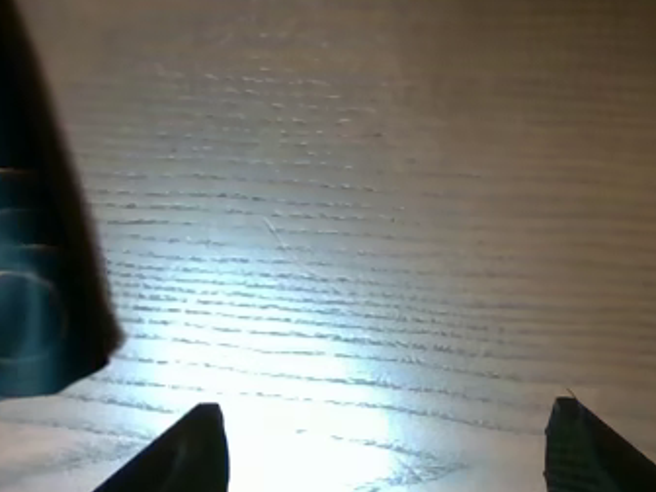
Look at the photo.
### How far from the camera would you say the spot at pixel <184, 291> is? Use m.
0.220 m

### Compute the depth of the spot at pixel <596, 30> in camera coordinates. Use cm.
18.8 cm

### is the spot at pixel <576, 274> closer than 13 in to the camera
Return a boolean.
True

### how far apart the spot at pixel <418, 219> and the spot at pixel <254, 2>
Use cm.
8.5 cm

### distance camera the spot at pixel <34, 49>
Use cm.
20.3 cm

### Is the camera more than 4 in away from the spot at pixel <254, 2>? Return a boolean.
True

